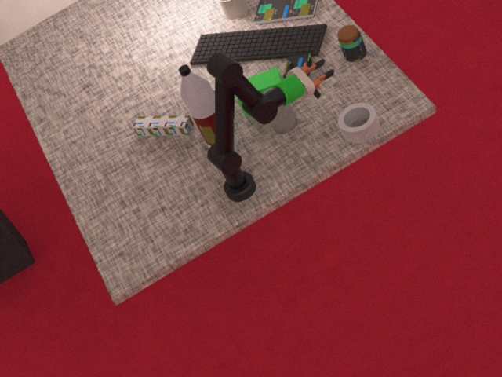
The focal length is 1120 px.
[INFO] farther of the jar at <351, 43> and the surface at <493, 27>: the surface at <493, 27>
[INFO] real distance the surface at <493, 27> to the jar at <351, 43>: 3.5 ft
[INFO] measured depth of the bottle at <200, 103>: 10.2 ft
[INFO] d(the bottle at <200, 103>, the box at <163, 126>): 1.0 ft
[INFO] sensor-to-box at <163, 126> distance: 11.0 ft
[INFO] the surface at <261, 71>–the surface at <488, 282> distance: 3.1 ft
